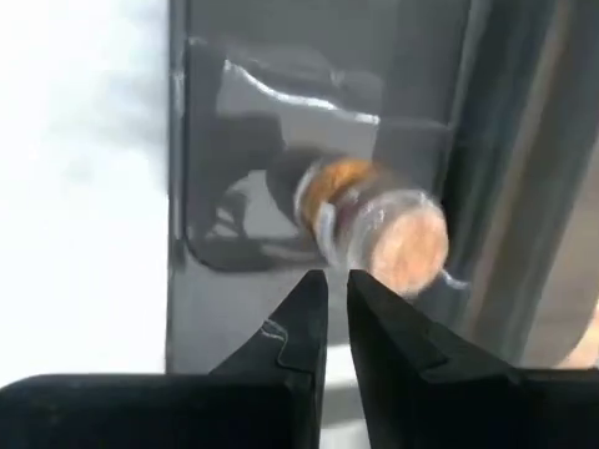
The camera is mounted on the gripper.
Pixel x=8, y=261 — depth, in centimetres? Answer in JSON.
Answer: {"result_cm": 14.9}
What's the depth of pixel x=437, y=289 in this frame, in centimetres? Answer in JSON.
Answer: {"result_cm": 21.1}
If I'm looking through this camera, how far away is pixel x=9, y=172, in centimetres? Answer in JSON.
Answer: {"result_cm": 14.0}
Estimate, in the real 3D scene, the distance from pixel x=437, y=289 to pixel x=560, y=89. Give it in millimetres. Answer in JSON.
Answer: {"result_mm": 115}
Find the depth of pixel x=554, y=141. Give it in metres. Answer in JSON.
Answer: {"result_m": 0.199}
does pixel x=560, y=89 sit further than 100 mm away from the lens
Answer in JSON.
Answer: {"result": true}
